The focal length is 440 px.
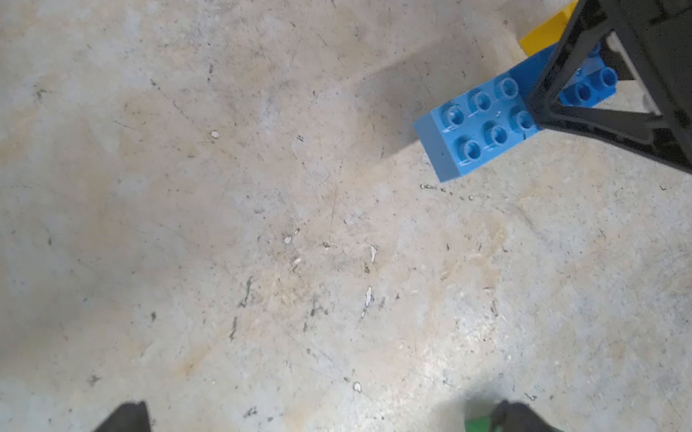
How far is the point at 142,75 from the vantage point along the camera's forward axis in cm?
20.4

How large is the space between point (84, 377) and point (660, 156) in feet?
0.78

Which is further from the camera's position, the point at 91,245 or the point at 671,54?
the point at 91,245

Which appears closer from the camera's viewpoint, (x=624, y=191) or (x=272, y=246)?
(x=272, y=246)

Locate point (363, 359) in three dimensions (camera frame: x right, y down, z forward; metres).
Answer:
(0.007, 0.067, 0.233)

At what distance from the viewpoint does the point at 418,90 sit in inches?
10.07

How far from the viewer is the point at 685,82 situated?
127mm

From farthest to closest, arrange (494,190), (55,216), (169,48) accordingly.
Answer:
(494,190), (169,48), (55,216)

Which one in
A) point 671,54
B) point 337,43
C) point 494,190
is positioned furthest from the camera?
point 494,190

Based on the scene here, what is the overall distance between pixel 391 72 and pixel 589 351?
0.630 ft

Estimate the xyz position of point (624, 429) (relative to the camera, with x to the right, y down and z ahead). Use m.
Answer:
(0.160, 0.113, 0.283)

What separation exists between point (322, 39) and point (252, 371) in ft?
0.55

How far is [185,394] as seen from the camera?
204mm

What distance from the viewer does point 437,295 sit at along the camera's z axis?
0.819ft

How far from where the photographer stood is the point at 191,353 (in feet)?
0.67

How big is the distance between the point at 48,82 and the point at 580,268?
1.018ft

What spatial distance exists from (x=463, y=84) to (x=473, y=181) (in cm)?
5.6

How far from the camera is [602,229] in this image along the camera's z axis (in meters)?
0.29

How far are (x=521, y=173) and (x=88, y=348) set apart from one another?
0.818 ft

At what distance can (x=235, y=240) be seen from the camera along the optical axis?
0.21 meters

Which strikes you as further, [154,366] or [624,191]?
[624,191]

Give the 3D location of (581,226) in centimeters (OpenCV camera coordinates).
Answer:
(14.5, 0.4, 28.7)

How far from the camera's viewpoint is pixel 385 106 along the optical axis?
0.25 m
